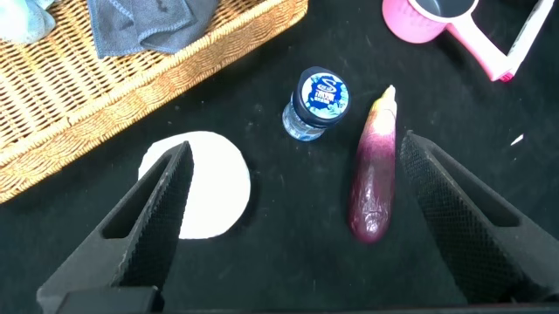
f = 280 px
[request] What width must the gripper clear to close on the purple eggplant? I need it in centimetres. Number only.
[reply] 3.6
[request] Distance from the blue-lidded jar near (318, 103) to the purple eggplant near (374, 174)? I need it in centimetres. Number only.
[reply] 9.4
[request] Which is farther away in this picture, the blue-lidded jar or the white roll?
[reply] white roll
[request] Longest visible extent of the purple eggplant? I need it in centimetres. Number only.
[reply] 16.1
